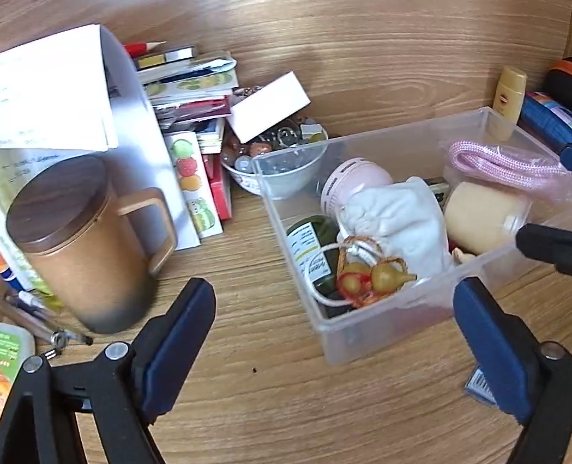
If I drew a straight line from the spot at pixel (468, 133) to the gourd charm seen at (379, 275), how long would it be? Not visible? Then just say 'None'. roughly 9.1 inches
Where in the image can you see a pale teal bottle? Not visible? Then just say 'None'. None
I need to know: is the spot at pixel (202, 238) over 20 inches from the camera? nope
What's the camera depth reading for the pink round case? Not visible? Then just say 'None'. roughly 10.0 inches
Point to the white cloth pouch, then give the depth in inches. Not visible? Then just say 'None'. (400, 214), 7.8 inches
